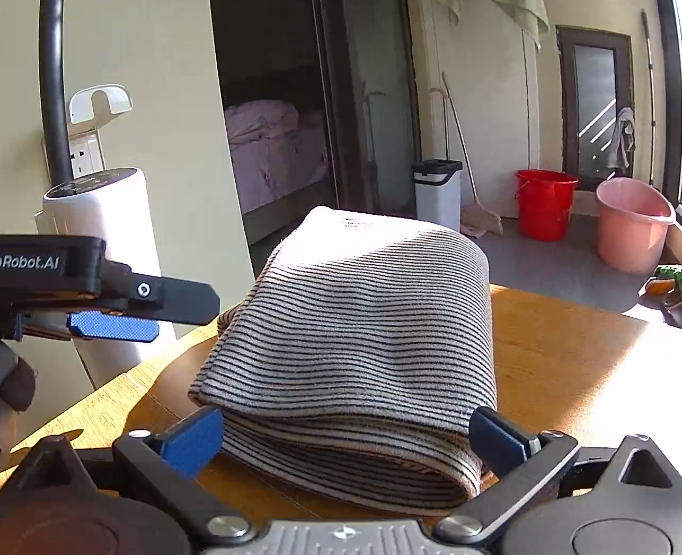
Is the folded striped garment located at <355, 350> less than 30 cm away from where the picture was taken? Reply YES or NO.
YES
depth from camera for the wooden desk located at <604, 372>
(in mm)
218 mm
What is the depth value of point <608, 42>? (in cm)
150.2 cm
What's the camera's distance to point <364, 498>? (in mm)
155 mm
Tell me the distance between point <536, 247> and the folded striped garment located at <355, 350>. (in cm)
187.2 cm
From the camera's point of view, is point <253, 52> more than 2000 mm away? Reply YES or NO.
NO
